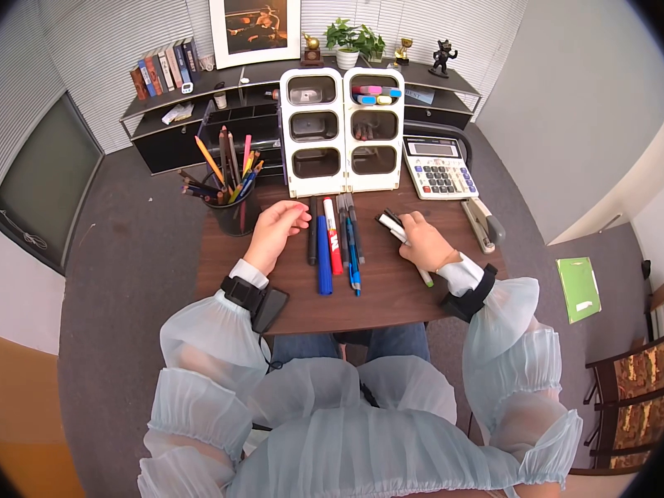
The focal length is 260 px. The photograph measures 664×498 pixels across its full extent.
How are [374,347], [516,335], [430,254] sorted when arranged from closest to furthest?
1. [516,335]
2. [430,254]
3. [374,347]

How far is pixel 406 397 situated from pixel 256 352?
33.9 centimetres

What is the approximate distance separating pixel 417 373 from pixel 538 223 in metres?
1.55

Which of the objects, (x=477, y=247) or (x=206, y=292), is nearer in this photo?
(x=206, y=292)

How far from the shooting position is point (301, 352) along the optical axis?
55.2cm

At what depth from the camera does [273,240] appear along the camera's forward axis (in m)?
0.35

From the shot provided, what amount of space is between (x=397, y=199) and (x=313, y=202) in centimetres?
16.4

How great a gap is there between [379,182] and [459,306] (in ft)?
0.87

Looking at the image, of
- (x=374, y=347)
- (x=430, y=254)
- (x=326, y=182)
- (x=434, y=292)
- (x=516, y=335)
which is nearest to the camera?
(x=516, y=335)

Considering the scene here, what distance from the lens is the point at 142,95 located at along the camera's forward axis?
93.4 centimetres

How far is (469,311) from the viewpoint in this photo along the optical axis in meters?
0.34

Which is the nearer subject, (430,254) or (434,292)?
(430,254)

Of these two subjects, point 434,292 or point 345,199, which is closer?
point 434,292

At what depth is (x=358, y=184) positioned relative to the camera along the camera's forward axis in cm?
46.6

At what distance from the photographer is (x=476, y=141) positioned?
64.92 inches

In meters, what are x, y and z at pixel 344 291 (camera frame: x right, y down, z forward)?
(0.020, 0.068, 0.400)

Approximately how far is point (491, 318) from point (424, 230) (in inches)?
6.66

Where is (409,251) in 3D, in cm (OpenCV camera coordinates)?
(12.5, 0.5, 39.5)

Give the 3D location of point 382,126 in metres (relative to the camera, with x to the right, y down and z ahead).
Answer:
(0.106, -0.253, 0.480)

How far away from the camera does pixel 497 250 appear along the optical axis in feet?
1.49

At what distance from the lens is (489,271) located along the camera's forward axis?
33.7 centimetres

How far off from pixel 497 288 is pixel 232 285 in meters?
0.37

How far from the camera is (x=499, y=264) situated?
0.45 metres
